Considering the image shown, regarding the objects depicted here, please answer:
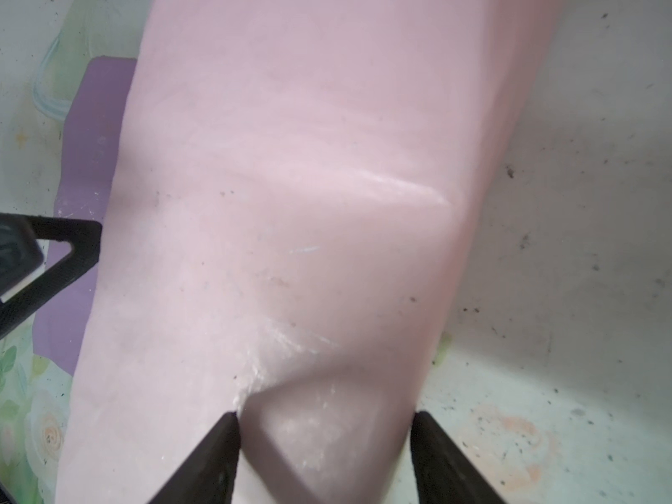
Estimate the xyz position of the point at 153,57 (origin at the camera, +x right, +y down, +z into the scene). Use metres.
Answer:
(-0.062, -0.062, 0.097)

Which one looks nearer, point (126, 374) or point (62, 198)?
point (126, 374)

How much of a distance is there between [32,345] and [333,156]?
0.41 m

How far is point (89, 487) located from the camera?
0.405 ft

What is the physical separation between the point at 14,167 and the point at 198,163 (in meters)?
0.39

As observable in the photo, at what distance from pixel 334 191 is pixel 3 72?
0.50 metres

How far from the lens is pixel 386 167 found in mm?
70

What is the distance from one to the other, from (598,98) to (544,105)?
19mm

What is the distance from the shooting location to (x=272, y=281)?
0.08 m

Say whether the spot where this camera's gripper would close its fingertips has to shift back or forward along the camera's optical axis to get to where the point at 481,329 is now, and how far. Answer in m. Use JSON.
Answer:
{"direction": "forward", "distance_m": 0.044}

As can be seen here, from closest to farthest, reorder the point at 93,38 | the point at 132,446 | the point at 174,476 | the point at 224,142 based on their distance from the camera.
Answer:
the point at 174,476
the point at 224,142
the point at 132,446
the point at 93,38

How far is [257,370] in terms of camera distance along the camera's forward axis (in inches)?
3.50

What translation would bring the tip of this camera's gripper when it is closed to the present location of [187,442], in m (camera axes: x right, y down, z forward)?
(-0.051, 0.011, 0.008)

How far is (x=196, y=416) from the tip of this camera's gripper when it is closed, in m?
0.05

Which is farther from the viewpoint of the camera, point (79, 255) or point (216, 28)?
point (79, 255)

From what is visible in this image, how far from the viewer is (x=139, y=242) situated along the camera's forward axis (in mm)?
106

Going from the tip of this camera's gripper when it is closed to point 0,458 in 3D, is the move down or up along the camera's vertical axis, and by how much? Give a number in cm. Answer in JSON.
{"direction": "down", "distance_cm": 17.4}

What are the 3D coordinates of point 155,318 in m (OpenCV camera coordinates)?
(-0.070, 0.024, 0.105)

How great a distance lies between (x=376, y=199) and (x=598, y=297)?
0.12 metres

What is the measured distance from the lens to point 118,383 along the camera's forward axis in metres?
0.12

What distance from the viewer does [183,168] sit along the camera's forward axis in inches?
3.68

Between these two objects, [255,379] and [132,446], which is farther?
[132,446]

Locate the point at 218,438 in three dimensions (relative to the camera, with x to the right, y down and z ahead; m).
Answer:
(-0.033, 0.048, 0.075)

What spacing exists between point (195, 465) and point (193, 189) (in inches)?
2.93

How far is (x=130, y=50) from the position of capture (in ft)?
0.79

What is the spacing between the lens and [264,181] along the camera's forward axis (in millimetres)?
82

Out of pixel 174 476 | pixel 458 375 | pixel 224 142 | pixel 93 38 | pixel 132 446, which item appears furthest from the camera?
pixel 93 38
